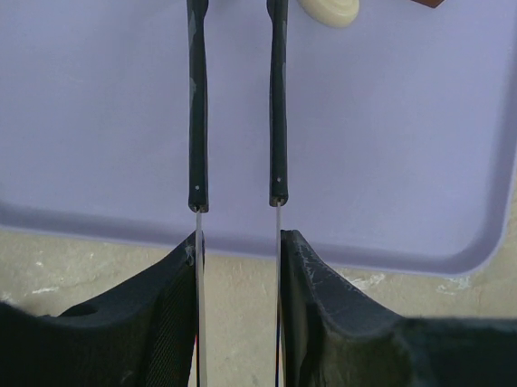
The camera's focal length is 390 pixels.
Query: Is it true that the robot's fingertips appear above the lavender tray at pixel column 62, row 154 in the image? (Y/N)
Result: N.
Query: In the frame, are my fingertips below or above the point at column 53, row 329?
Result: Above.
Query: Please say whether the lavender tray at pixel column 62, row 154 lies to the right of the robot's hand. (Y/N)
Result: N.
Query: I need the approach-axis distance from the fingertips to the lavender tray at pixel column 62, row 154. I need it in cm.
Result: 6.1cm.
